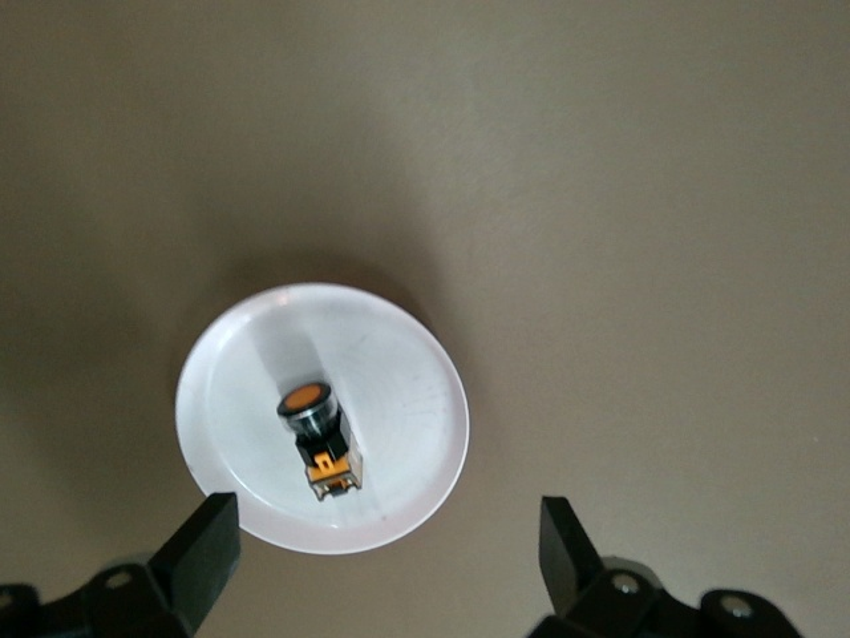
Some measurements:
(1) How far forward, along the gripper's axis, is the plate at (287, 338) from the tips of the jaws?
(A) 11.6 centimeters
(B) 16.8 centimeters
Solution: (B)
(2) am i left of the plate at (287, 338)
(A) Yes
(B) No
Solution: (B)
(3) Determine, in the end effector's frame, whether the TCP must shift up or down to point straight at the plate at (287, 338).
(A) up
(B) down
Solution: (A)
